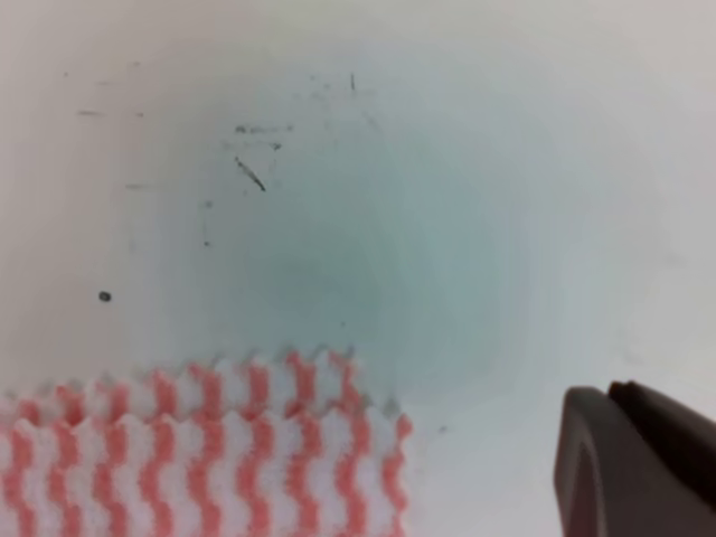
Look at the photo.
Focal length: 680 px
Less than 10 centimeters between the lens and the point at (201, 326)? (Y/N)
N

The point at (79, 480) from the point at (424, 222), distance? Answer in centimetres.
About 13.3 centimeters

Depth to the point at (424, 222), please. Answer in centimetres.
About 21.2 centimeters

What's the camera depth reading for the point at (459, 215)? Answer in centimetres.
About 21.1 centimeters

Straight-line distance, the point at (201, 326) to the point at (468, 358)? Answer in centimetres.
About 8.4 centimeters

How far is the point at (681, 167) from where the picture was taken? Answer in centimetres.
About 20.7 centimeters

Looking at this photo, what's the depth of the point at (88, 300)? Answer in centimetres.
About 21.9 centimeters

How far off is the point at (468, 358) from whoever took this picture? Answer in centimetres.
About 20.7 centimeters

